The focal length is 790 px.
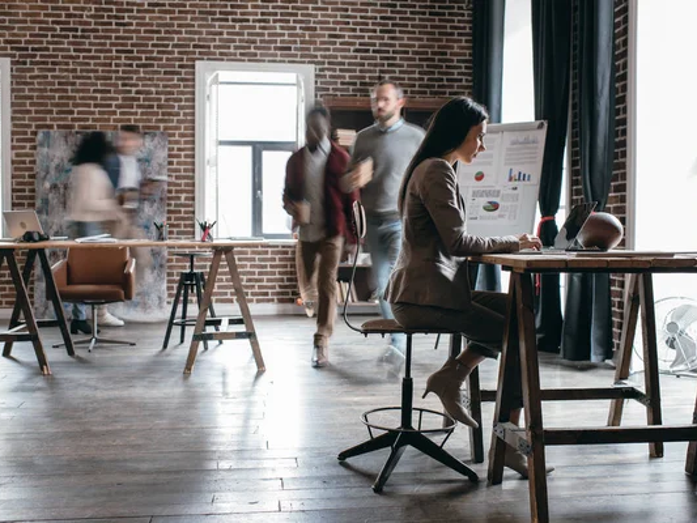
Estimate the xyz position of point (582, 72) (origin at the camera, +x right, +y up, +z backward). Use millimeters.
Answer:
(1437, 1160, -4826)

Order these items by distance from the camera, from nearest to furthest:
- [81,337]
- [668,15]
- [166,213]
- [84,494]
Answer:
[84,494] < [668,15] < [81,337] < [166,213]

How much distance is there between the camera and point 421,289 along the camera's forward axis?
257 cm

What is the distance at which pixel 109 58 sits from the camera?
7.25 meters

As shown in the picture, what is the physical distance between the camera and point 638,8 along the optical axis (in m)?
4.54

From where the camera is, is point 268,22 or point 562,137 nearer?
point 562,137

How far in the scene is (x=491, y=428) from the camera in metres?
3.32

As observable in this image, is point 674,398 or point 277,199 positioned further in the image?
point 277,199

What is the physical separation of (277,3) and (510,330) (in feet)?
18.6

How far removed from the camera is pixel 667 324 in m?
4.33

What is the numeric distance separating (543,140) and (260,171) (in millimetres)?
3248

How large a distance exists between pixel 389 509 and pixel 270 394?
1.70 metres

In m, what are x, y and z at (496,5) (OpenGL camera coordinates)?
(1.24, 2.15, -6.60)

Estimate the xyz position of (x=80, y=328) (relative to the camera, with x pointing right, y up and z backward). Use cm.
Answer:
(-213, -53, -626)

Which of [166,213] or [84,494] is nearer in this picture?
[84,494]

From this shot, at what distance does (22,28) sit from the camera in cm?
713

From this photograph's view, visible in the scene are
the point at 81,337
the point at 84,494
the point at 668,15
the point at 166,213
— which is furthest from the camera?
the point at 166,213

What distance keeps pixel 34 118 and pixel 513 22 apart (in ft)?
14.3

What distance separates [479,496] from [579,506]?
309 mm

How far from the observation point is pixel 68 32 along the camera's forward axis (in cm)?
719

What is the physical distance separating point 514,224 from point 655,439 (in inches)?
114

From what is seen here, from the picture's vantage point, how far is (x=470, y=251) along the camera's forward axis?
2.51 metres

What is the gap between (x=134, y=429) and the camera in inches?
130
